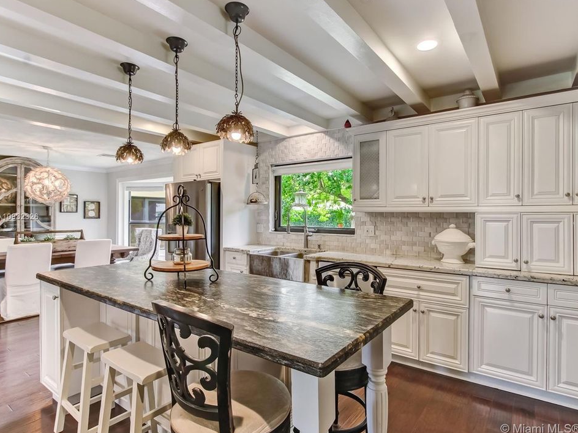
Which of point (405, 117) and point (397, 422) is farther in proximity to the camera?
point (405, 117)

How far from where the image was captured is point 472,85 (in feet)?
9.07

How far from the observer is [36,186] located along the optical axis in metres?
5.12

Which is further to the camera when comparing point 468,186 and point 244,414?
point 468,186

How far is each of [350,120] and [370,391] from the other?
2.85 m

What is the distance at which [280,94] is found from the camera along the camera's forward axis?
3.02 metres

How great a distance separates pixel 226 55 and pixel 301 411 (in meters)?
2.25

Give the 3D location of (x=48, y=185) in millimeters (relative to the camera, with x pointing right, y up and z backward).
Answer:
(-3786, 489, -5208)

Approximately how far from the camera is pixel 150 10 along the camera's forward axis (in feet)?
5.88

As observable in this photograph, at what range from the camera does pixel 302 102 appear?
3.21 meters

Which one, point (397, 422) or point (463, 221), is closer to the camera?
point (397, 422)

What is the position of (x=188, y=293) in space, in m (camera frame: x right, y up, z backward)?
(-0.54, -0.41, -1.74)

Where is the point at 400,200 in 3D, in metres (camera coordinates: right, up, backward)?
(1.07, 0.15, -2.97)

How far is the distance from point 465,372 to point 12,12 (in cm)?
374

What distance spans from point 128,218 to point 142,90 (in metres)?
5.72

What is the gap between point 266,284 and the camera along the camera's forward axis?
193cm

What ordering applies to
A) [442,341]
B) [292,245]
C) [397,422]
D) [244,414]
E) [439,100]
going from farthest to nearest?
[292,245] → [439,100] → [442,341] → [397,422] → [244,414]

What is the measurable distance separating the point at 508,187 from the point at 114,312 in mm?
3066

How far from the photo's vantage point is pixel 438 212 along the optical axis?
298 centimetres

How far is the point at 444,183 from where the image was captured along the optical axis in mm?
2718

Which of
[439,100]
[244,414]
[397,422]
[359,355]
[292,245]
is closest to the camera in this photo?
[244,414]

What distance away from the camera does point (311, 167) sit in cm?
397

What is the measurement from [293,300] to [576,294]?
1.96 meters
